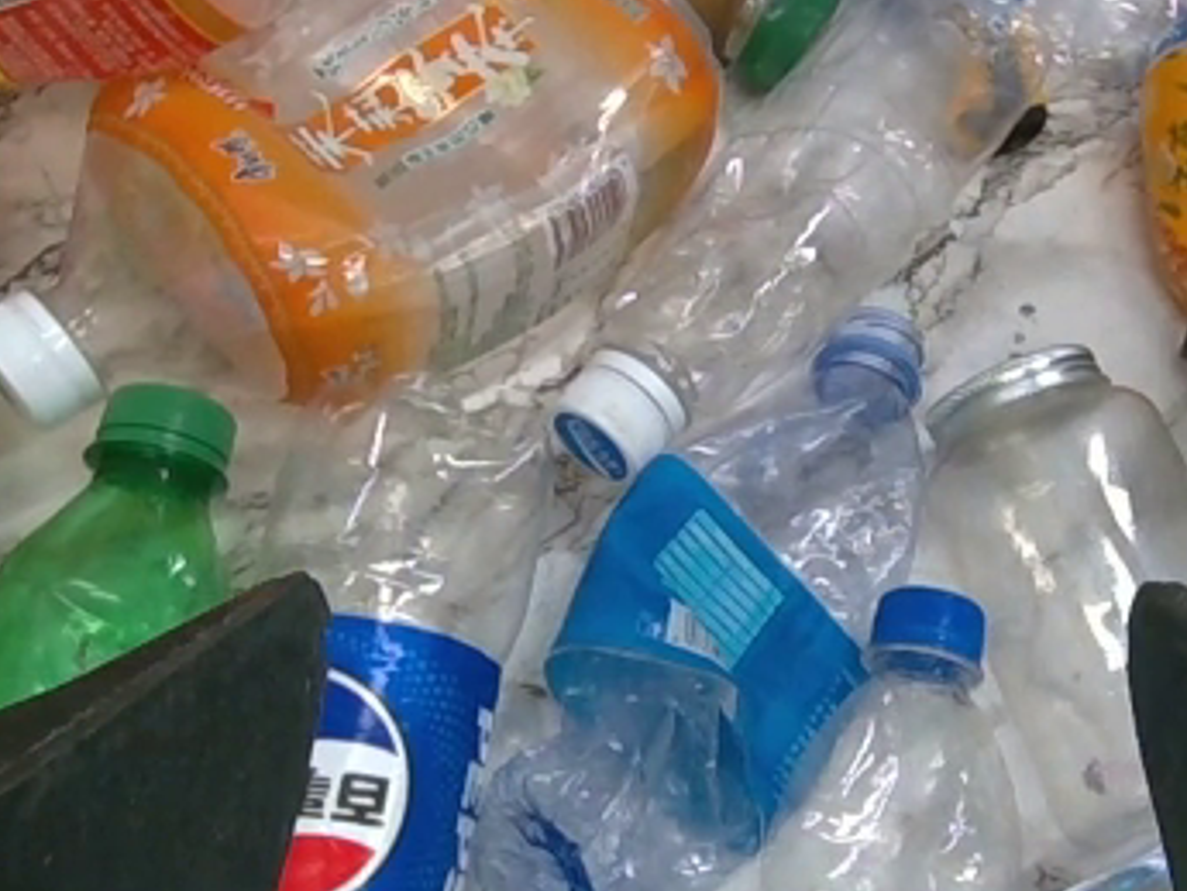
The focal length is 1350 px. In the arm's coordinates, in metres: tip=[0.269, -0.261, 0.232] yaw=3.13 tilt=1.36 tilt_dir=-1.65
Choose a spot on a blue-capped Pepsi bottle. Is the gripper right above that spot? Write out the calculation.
Blue-capped Pepsi bottle: at (892, 882)
Where the gripper would land: (519, 869)
Error right in the picture ≈ 0.085 m
Error up in the picture ≈ 0.001 m
Picture right, in the arm's axes = (cos(yaw), sin(yaw)) = (cos(3.13), sin(3.13)) = (-1.000, 0.012)
Picture up, in the arm's axes = (-sin(yaw), cos(yaw)) = (-0.012, -1.000)
Move = error right × picture right + error up × picture up = 0.085 × (-1.000, 0.012) + 0.001 × (-0.012, -1.000) = (-0.085, 0.000) m
Target = tip + move = (0.269, -0.261) + (-0.085, 0.000) = (0.184, -0.261) m
Distance to move = √((-0.085)² + 0.000²) = 0.085 m
Lined up (within 0.02 m)? 0.085 ≥ 0.02, so no
